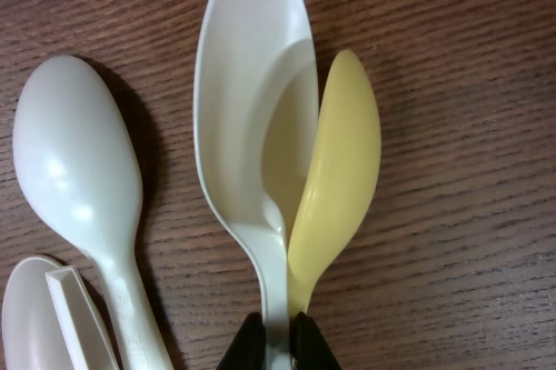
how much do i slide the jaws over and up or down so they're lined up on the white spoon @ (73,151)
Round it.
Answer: 5 centimeters to the left, 4 centimeters up
